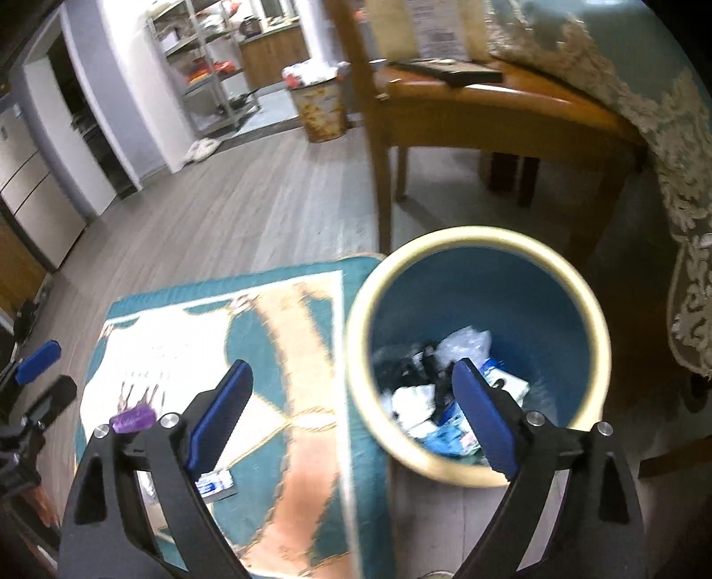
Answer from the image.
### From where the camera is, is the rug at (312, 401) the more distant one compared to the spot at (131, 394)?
No.

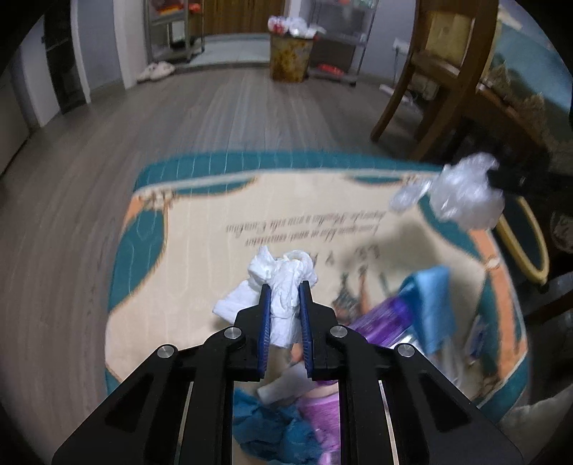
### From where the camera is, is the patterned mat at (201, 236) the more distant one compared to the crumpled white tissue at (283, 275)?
Yes.

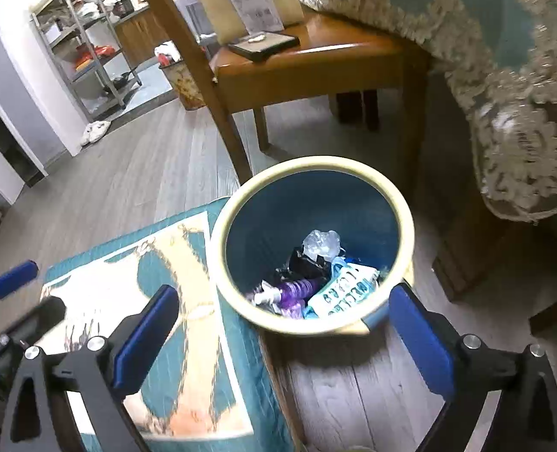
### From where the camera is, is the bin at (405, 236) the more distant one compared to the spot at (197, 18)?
No.

